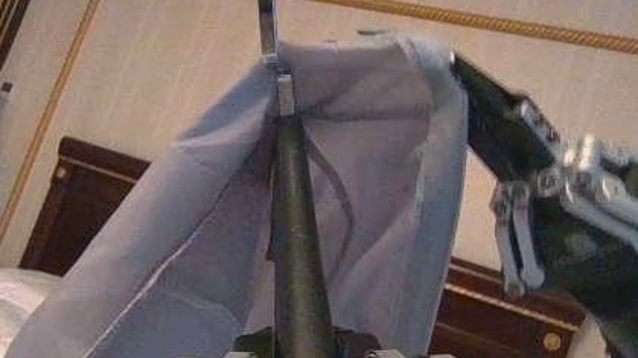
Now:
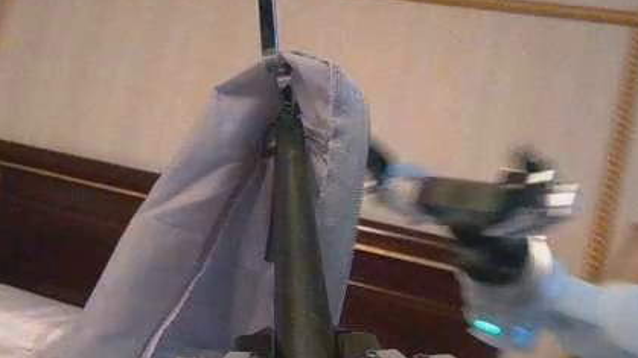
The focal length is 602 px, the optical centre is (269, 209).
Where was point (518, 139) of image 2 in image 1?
hidden
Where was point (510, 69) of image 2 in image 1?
[588, 105]
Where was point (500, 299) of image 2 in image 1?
moved
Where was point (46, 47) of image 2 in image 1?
[125, 55]
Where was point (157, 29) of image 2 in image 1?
[231, 44]
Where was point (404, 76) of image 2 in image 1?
hidden
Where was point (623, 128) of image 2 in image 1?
out of view
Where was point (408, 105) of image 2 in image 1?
hidden
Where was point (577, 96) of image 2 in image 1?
out of view
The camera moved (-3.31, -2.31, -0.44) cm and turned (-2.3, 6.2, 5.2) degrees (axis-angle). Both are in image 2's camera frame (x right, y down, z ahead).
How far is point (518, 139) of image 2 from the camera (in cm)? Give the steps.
In image 1: hidden, so can't triangulate
Estimated depth ≈ 186.4 cm
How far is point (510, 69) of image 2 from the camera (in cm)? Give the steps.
In image 1: (588, 105)
Lens distortion: small
With the camera's turn undone = (588, 105) rotated by (2.3, -6.2, -5.2) degrees = (500, 61)
Shift in x = 500 − 510 = -10 px
Pixels from centre = 500 − 269 = 231 px
Depth = (focal length × move right − pixels from centre × move ahead) ÷ shift = (602 × (-3.31) − 231 × (-0.44)) ÷ (-10) = (-1992.62 − (-101.64)) ÷ (-10) = -1890.98 ÷ (-10) = 189.1 cm
